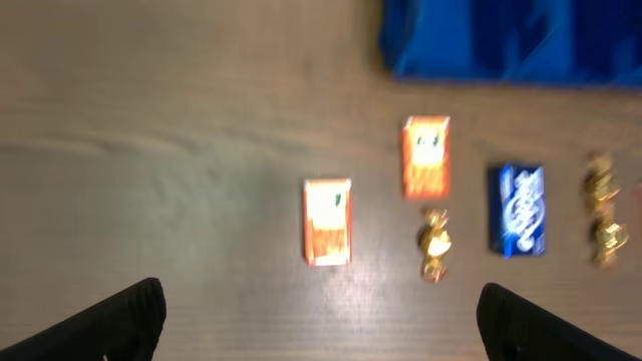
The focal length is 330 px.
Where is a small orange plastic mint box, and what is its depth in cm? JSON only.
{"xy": [426, 136], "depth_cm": 28.3}
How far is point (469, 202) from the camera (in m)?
0.290
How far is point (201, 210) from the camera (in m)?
0.261
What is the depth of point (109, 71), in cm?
25.8
